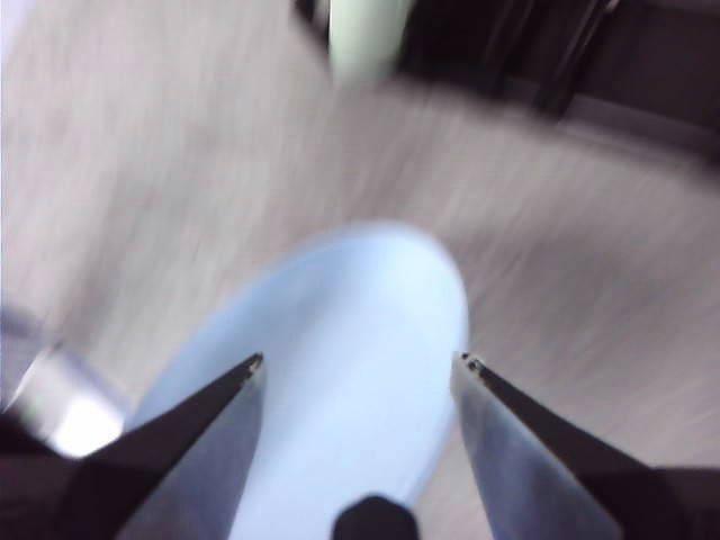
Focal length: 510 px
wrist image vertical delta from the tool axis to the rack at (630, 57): Up by 8 cm.
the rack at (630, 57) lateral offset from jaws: Right by 18 cm.
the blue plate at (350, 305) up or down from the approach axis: Down.
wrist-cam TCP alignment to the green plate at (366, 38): Left by 0 cm, up by 9 cm.
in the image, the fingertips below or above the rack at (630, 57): Below.
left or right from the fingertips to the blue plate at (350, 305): Left.
